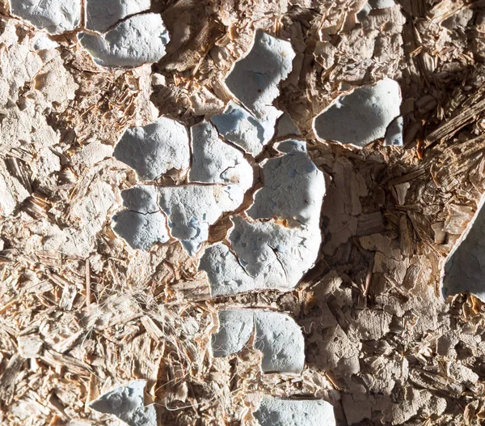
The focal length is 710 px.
Estimate the camera's range to the white paint fragment at pixel x=272, y=229. Use inches. Tell me briefly.

Depth: 5.4 inches.

Compute the depth of pixel x=405, y=48 in camera coordinates. Use inches. Tell me briefly.

5.1 inches or so.

How far apart, point to point, are the white paint fragment at pixel x=272, y=229 and pixel x=405, y=48 (inches)? Tell me briefly.

Around 1.6 inches.

Work out how far pixel x=414, y=336 is from the camera's viewpoint. Use inches. Tell me briefly.

Approximately 5.4 inches.

Estimate the depth separation of pixel x=12, y=344 relative to pixel x=476, y=112. Use inches. Tell me briefly.

1.0 inches behind.

In the actual world, pixel x=414, y=336 is how far from pixel x=476, y=112 (inches)? Tell me briefly.

Close to 1.7 inches.

